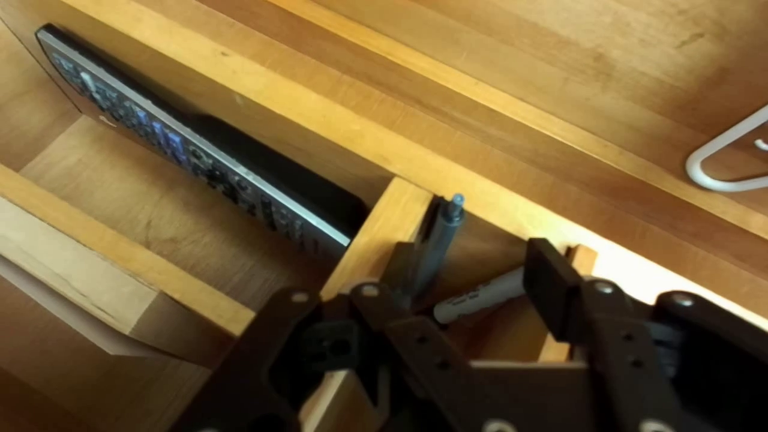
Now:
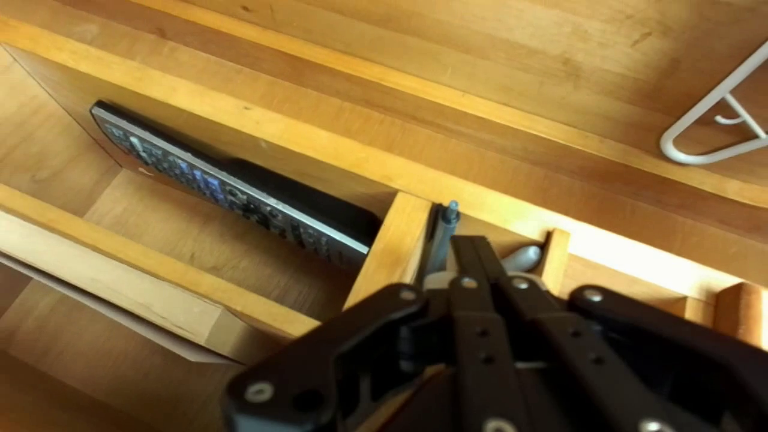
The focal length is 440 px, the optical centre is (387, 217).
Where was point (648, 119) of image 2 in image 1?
[678, 134]
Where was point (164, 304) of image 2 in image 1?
[87, 278]
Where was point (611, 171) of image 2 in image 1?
[627, 187]
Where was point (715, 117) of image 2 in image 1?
[755, 141]
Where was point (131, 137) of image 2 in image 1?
[82, 72]
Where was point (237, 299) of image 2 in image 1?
[176, 284]
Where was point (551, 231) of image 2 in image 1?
[573, 247]
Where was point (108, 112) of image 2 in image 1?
[57, 38]
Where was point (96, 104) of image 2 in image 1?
[43, 27]
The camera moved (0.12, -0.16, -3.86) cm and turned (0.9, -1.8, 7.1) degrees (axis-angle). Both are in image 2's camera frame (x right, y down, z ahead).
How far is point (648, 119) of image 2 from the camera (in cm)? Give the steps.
Same point in image 1: (678, 134)
Lens distortion: small
Without the rotation = (678, 134) rotated by (-0.9, 1.8, -7.1) degrees = (685, 103)
Parallax in x = 685 - 648 = 37 px
Pixels from centre = 685 - 387 = 298 px
Depth = (focal length · move right - pixels from centre · move ahead) / parallax = (440 · 0.12 - 298 · (-3.86)) / 37 = (52.8 - (-1150.28)) / 37 = 1203.08 / 37 = 32.5 cm
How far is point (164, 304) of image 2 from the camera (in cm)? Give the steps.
Same point in image 1: (87, 278)
Lens distortion: small
Without the rotation = (87, 278) rotated by (-0.9, 1.8, -7.1) degrees = (116, 319)
Parallax in x = 116 - 164 = -48 px
Pixels from centre = 116 - 387 = -271 px
Depth = (focal length · move right - pixels from centre · move ahead) / parallax = (440 · 0.12 - (-271) · (-3.86)) / (-48) = (52.8 - 1046.06) / (-48) = -993.26 / (-48) = 20.7 cm
